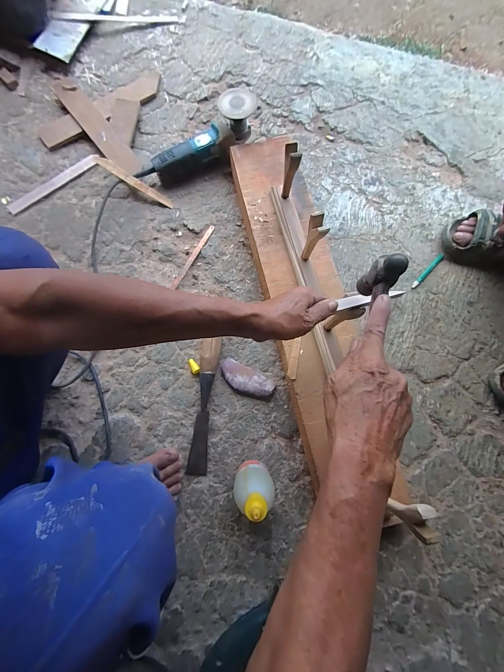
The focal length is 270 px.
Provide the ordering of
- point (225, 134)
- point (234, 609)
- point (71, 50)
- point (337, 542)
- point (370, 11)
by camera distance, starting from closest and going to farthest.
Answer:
point (337, 542) → point (234, 609) → point (225, 134) → point (71, 50) → point (370, 11)

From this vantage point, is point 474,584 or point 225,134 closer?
point 474,584

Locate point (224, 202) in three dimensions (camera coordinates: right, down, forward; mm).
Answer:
(-69, -333, 682)

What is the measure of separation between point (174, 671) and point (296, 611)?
17.52 inches

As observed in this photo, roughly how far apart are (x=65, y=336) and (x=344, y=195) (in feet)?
2.286

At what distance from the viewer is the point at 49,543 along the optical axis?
142 mm

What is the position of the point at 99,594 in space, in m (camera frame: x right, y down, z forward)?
(-0.081, 0.137, 0.145)

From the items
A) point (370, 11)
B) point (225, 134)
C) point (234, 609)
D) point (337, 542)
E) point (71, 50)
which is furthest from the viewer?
point (370, 11)

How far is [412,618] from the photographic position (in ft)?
1.558

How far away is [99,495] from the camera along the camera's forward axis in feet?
0.562

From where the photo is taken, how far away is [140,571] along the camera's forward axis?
0.163 meters

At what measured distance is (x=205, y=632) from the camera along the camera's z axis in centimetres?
45.9

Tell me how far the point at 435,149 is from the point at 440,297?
43.6cm

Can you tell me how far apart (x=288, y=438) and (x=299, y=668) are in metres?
0.368

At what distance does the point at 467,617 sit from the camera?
474 millimetres

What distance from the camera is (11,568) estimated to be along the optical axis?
134mm

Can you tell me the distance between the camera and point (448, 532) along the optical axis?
508mm

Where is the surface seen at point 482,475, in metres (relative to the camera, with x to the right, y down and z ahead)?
(0.452, 0.274, 0.535)

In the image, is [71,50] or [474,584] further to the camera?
[71,50]

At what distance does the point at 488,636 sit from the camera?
46.7 centimetres

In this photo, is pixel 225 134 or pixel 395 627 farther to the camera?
pixel 225 134

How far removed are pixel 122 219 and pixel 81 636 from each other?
0.716m

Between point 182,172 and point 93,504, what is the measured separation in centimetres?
73.1
